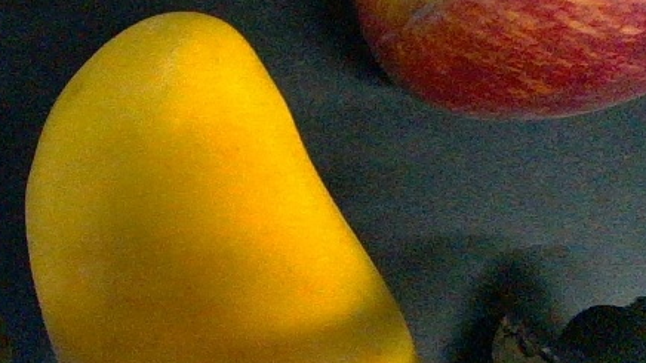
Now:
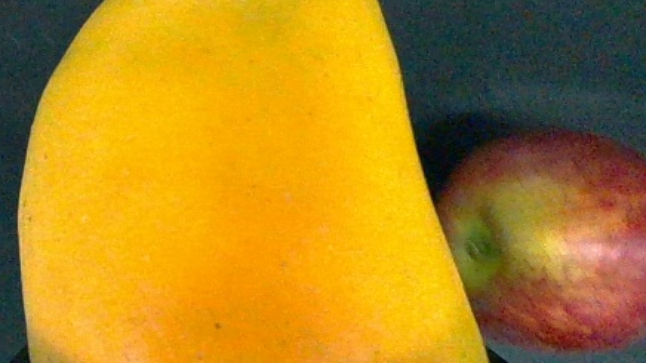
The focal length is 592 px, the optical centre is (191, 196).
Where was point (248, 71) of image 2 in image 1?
moved
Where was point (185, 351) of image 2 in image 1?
moved
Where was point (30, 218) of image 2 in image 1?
moved
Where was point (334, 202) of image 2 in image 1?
moved
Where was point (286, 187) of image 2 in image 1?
moved
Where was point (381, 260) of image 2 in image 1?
moved
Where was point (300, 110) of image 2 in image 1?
moved
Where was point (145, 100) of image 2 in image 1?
moved
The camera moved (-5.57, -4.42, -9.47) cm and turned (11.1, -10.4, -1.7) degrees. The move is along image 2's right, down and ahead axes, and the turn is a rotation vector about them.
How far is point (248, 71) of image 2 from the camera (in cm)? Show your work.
In image 1: it moved, so can't triangulate
Depth by eye: about 7.3 cm
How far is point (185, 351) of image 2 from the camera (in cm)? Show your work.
In image 1: it moved, so can't triangulate
Depth by eye: about 6.7 cm
